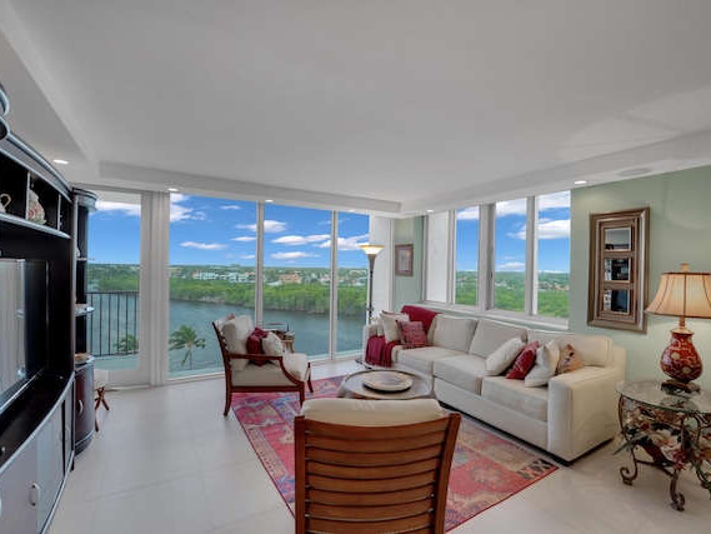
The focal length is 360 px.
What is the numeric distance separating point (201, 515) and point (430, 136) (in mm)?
3019

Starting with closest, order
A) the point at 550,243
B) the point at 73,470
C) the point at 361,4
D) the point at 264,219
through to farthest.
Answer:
the point at 361,4 → the point at 73,470 → the point at 550,243 → the point at 264,219

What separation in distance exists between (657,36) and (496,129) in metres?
1.10

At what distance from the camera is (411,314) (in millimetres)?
5158

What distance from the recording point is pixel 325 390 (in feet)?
14.1

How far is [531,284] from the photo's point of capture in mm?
4382

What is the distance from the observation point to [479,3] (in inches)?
54.4

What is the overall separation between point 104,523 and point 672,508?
3.50 meters

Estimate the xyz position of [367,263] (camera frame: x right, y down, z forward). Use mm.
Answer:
(220, -65, 6231)

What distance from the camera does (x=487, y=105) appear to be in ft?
7.36

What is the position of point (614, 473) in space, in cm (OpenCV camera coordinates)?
(195, 155, 267)

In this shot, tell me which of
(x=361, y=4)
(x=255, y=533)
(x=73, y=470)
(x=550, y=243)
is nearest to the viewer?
(x=361, y=4)

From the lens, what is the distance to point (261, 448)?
293 cm

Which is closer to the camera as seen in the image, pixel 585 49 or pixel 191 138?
pixel 585 49

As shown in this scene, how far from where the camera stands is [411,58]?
69.1 inches

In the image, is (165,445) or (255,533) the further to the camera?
(165,445)

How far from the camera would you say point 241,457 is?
2.80 meters

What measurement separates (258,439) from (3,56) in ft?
9.61

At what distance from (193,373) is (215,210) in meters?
2.19

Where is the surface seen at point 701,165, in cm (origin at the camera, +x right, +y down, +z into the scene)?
(278, -81, 285)

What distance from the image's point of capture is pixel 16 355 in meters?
2.03

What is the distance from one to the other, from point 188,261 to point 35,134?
7.97 ft

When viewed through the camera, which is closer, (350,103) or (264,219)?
(350,103)
